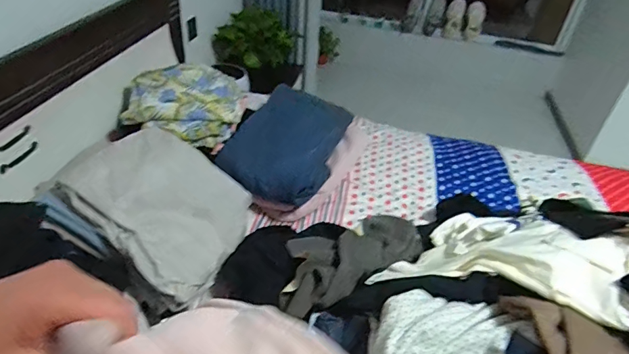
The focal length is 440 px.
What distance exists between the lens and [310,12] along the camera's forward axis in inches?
91.87

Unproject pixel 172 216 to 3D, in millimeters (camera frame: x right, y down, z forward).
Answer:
(-313, 87, 958)

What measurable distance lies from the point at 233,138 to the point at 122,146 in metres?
0.34

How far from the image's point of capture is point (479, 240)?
3.321 ft

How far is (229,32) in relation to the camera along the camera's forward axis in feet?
6.84

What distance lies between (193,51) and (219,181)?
1133 mm

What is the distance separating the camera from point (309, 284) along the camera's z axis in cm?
89.9

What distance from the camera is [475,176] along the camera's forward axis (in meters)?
1.45

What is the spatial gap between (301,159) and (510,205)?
683mm

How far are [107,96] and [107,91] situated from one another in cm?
1.6

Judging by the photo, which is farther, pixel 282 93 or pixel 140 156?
pixel 282 93

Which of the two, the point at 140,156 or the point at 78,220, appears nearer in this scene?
the point at 78,220

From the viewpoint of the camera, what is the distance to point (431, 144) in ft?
5.22

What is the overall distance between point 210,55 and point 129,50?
801 millimetres

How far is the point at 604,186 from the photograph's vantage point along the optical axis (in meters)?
1.50

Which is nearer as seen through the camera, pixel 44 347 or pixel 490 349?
pixel 44 347

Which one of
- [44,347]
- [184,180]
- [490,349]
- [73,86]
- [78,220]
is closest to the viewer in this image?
[44,347]

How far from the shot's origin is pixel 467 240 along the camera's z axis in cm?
104.0

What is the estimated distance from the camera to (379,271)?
1.02m

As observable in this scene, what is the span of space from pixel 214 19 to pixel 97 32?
994 mm

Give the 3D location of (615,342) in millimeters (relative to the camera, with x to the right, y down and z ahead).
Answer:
(513, 283, 744)

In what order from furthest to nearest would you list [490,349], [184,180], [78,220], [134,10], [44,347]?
[134,10]
[184,180]
[78,220]
[490,349]
[44,347]

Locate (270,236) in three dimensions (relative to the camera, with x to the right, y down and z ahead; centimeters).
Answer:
(-10.6, 14.1, 104.2)
